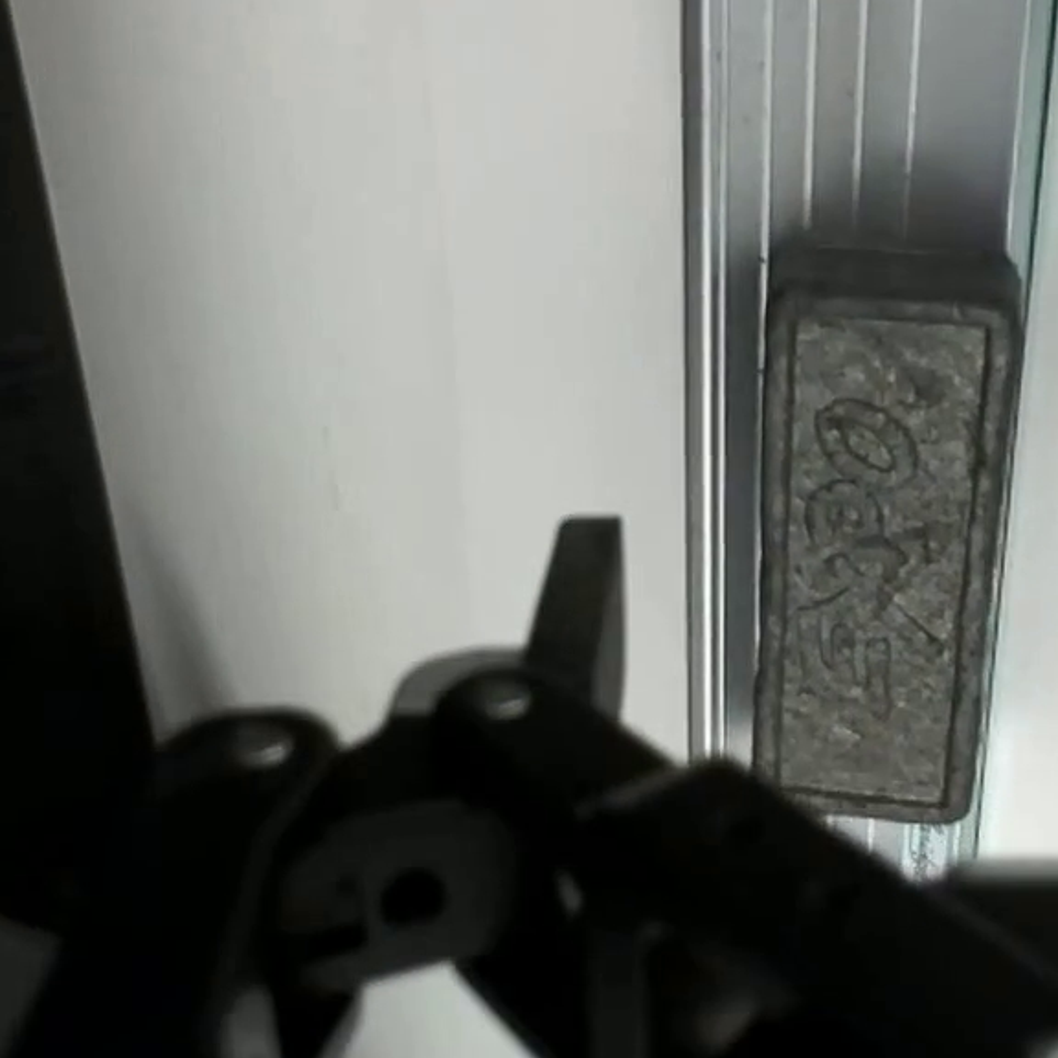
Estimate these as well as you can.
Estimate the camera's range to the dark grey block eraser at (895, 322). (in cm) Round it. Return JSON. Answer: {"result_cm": 25}
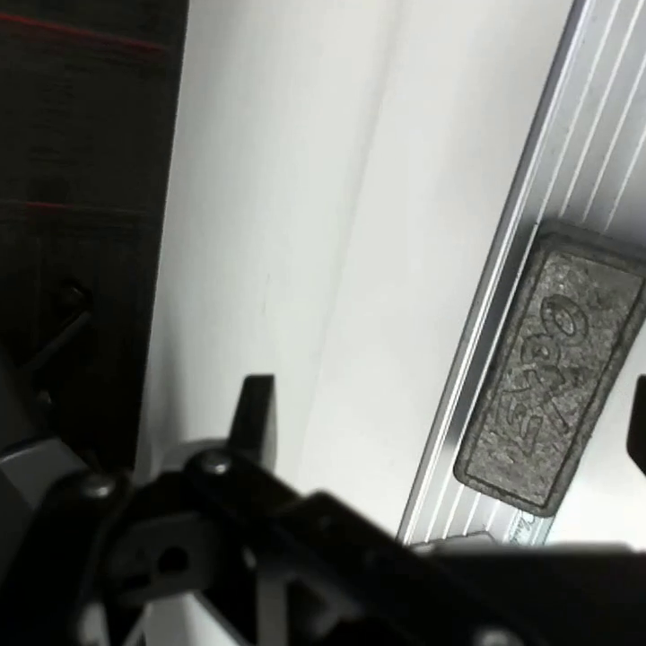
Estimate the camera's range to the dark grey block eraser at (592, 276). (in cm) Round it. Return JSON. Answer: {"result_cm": 26}
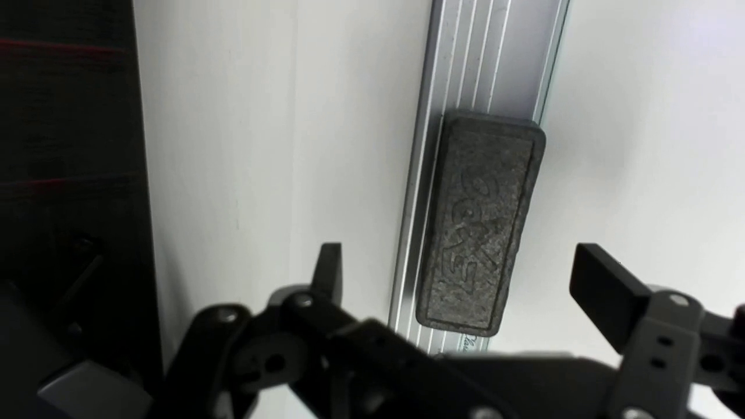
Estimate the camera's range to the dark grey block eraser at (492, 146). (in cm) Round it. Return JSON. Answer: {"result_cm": 21}
